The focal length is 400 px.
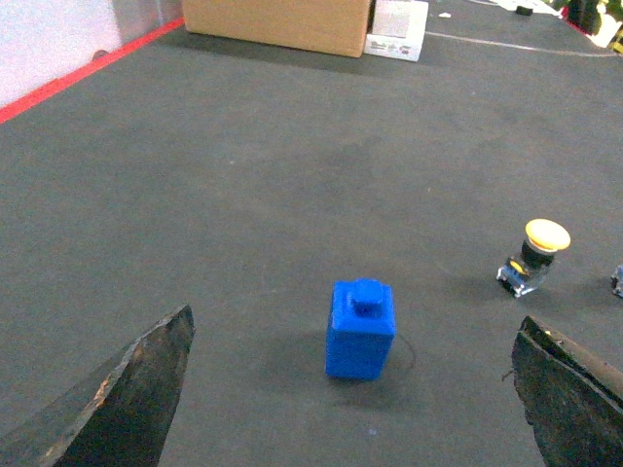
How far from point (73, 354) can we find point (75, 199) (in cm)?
23.4

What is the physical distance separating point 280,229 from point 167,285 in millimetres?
143

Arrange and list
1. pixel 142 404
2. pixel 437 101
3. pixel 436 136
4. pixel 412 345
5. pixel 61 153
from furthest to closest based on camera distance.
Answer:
pixel 437 101 > pixel 436 136 > pixel 61 153 > pixel 412 345 > pixel 142 404

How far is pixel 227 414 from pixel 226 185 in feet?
1.041

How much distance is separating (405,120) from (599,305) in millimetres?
459

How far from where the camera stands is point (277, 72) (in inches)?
33.92

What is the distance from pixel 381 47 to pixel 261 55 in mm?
305

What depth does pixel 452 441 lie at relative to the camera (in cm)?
30.0

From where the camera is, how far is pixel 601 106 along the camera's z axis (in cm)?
88.5

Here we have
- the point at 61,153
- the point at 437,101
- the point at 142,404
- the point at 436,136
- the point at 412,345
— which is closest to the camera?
the point at 142,404

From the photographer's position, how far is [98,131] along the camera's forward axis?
0.615 m

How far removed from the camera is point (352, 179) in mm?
567

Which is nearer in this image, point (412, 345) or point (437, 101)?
point (412, 345)

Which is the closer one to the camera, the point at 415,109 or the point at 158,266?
the point at 158,266

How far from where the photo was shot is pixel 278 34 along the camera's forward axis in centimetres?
96.4

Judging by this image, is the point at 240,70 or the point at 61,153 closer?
the point at 61,153

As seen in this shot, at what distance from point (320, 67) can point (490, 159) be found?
0.463 m

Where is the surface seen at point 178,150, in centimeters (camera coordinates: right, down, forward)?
(-21.4, -14.1, 58.9)

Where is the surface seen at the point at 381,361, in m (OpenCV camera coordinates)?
(0.047, 0.093, 0.309)

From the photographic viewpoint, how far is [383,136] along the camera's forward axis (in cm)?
67.6

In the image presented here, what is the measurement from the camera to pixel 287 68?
2.891 ft

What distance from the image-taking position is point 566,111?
846mm

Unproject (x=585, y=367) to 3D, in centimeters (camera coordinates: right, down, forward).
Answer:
(5.3, 2.5, 7.8)
